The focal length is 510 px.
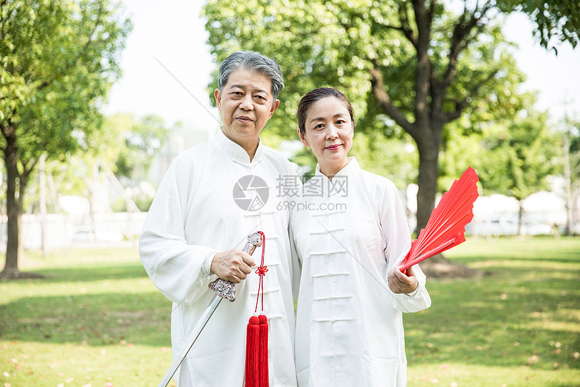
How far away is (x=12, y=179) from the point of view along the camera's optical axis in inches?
480

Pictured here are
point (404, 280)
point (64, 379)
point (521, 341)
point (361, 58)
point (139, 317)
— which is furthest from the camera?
point (361, 58)

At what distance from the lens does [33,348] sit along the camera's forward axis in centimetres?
615

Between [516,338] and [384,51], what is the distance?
6.30 metres

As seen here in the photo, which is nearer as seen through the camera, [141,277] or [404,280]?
[404,280]

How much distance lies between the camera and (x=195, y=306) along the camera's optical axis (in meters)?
2.26

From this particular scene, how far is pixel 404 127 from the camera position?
11.1m

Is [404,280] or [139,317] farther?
[139,317]

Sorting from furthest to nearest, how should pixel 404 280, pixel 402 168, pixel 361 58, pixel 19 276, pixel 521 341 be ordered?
pixel 402 168
pixel 19 276
pixel 361 58
pixel 521 341
pixel 404 280

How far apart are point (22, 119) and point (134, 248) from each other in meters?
16.1

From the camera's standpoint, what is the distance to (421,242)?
2.01 metres

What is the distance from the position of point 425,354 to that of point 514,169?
28.7 meters

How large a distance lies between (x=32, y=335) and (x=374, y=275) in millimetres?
6135

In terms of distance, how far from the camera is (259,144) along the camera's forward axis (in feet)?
8.17

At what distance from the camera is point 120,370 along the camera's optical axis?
17.4 feet

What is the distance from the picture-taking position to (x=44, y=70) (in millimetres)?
8781

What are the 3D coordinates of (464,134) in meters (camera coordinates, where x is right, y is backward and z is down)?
(4.84, -14.27, -1.63)

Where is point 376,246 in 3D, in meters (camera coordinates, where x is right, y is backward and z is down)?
(0.38, -2.28, 0.23)

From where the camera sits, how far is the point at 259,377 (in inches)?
83.0

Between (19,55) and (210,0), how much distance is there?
3.56 metres

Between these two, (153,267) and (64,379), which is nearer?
(153,267)

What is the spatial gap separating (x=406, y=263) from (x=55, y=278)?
12666mm

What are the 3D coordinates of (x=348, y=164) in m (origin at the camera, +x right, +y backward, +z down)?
(0.27, -2.40, -0.14)
